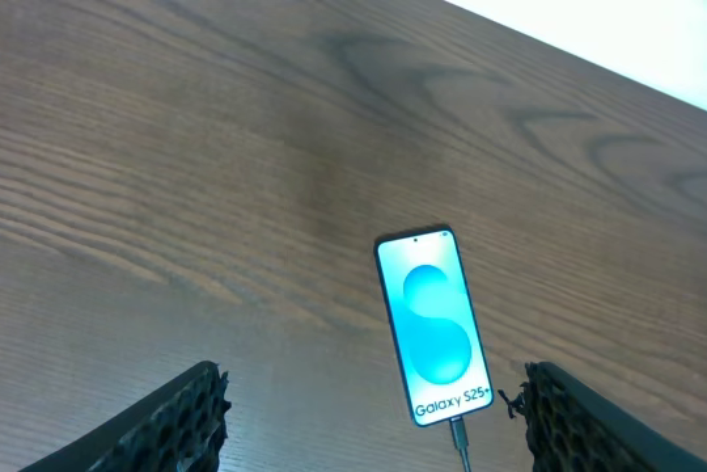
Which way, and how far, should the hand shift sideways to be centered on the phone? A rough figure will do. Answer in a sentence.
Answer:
Compared with the fingertips, the phone sits off to the side by 57 mm right.
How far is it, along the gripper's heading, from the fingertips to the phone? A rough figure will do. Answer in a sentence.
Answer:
Along where the gripper points, the separation between its tips and the phone is 212 mm.
